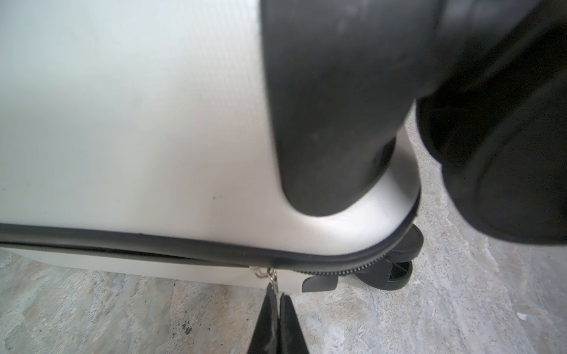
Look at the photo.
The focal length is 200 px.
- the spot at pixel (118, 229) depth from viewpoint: 70 millimeters
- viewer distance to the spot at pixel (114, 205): 62 millimeters
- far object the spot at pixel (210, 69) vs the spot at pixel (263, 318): the spot at pixel (263, 318)
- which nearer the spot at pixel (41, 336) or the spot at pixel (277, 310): the spot at pixel (277, 310)
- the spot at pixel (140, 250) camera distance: 73 millimeters
